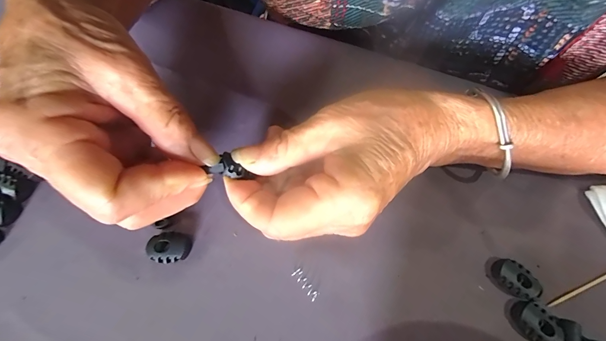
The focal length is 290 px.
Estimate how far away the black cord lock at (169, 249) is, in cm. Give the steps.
Edges: (145, 250), (192, 242)
True size ≈ 2.7 cm
Size in pixels = √((192 - 145)² + (250 - 242)²) = 48 px
Distance = focal length × true size / size in pixels = 290 × 2.7 / 48 = 16.3 cm
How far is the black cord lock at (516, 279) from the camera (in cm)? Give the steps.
Edges: (493, 261), (539, 297)
True size ≈ 3.3 cm
Size in pixels = √((539 - 493)² + (297 - 261)²) = 58 px
Distance = focal length × true size / size in pixels = 290 × 3.3 / 58 = 16.5 cm
